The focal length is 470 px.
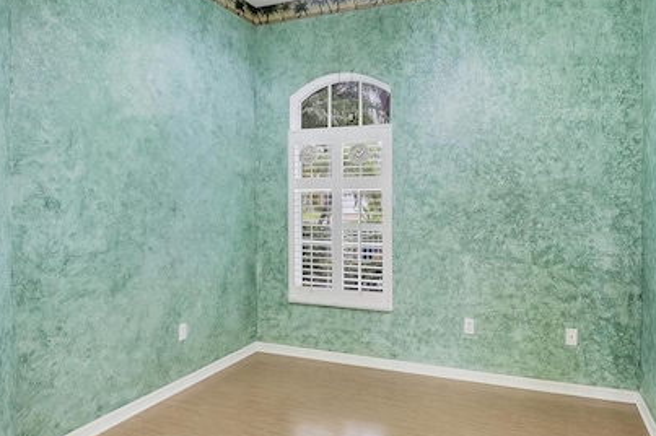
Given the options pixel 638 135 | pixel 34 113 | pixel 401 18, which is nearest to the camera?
pixel 34 113

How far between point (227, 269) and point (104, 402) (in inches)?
51.1

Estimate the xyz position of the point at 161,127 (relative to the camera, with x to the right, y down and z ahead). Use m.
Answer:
(-1.12, -0.62, 3.24)

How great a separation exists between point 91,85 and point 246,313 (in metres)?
2.23

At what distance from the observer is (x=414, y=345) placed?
12.1ft

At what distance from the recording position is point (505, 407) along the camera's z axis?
3.08 meters

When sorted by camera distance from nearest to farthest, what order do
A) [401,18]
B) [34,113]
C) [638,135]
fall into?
[34,113] < [638,135] < [401,18]

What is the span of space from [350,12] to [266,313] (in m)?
2.69

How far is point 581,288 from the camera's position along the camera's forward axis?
319cm

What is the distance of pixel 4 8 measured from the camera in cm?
223

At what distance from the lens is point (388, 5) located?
3.65m

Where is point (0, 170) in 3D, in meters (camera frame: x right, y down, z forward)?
(-1.50, -0.23, 2.24)

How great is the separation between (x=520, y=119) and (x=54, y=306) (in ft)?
10.3

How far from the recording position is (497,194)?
3378 millimetres

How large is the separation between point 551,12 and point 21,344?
3.78 metres

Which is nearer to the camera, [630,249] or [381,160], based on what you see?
[630,249]

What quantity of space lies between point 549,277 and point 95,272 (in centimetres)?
295

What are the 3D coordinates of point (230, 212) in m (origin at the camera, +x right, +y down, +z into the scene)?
(-0.80, -0.05, 3.94)

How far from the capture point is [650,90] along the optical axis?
276 cm

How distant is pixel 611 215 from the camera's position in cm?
310

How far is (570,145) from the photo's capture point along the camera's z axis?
10.4ft

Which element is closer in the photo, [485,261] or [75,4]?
[75,4]

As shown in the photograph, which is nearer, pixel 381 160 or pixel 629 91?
pixel 629 91
